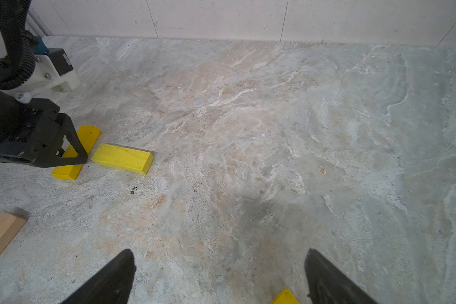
- true width of the yellow block at (115,156): 3 centimeters
- the yellow block at (115,156) z distance from camera: 27 centimeters
